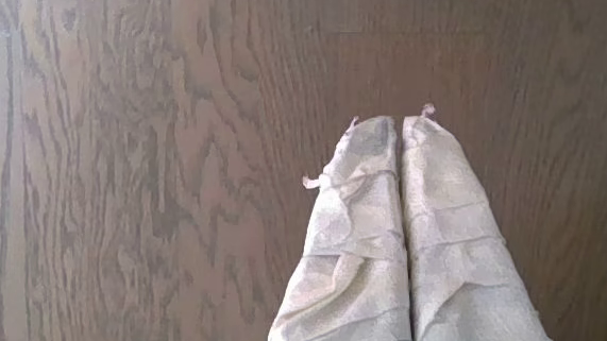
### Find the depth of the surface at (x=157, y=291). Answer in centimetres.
About 58.8 centimetres.

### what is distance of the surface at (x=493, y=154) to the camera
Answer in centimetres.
About 55.8 centimetres.

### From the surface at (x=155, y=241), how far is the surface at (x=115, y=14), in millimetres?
About 188 millimetres.

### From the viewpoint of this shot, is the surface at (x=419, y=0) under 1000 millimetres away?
Yes.

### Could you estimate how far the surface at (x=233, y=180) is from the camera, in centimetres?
About 57.2 centimetres.

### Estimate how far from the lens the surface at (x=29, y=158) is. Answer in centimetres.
About 58.1 centimetres.

